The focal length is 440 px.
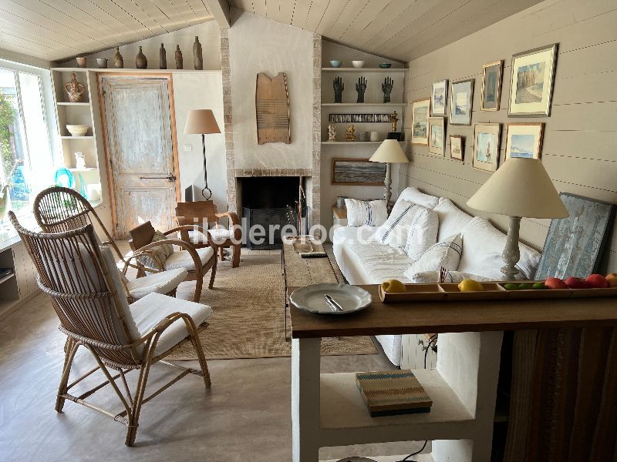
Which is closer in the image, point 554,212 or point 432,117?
point 554,212

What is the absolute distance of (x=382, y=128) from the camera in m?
5.71

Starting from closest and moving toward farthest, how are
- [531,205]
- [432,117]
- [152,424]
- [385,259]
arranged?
[531,205]
[152,424]
[385,259]
[432,117]

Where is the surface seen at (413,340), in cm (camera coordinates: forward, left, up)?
(257, -62, -65)

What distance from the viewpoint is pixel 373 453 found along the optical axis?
2.21 meters

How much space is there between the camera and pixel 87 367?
115 inches

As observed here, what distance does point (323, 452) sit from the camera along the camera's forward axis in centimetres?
224

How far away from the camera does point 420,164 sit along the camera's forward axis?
4.99 metres

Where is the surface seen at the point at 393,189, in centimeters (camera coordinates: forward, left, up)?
(593, -115, 56)

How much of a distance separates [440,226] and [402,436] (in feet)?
8.47

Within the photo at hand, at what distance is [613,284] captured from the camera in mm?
1513

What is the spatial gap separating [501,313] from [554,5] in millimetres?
2106

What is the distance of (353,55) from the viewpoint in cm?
555

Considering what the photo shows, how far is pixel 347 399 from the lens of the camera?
1.55 meters

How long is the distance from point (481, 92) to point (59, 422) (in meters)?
3.62

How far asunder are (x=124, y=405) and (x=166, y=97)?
4.38 meters

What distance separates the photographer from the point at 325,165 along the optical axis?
5.86 m

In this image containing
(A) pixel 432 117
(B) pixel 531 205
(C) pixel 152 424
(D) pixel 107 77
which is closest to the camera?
(B) pixel 531 205

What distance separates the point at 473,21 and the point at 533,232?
1660 millimetres

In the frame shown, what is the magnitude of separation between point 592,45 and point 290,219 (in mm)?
3933

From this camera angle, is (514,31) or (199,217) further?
(199,217)

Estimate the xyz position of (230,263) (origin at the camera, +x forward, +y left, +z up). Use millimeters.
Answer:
(5102, 902, -382)

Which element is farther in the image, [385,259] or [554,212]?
[385,259]
